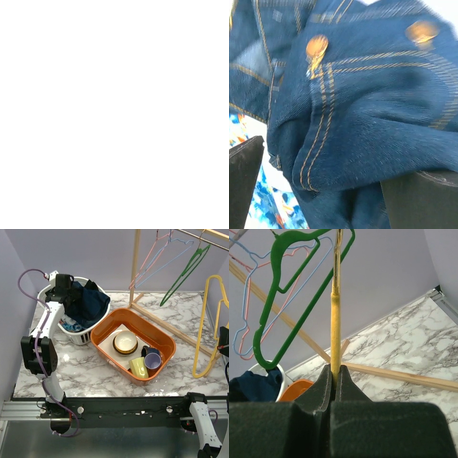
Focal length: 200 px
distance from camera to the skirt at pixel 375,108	10.5 cm
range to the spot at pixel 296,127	12.2 cm
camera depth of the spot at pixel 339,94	11.2 cm
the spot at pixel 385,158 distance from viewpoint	9.3 cm
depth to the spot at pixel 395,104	10.8 cm
